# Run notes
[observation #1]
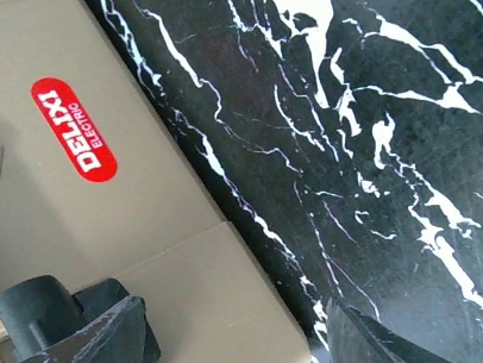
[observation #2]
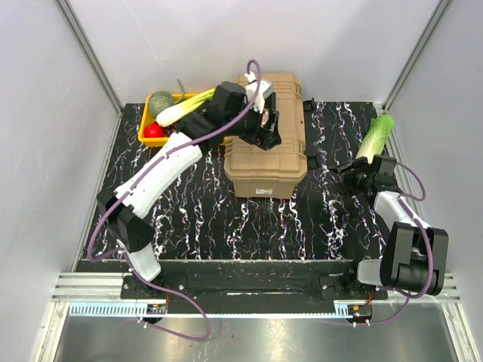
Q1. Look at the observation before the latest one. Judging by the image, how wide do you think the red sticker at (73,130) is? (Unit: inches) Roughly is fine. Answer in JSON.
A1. {"estimate_in": 1}

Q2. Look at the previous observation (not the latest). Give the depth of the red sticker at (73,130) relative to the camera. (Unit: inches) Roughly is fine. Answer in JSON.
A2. {"estimate_in": 11}

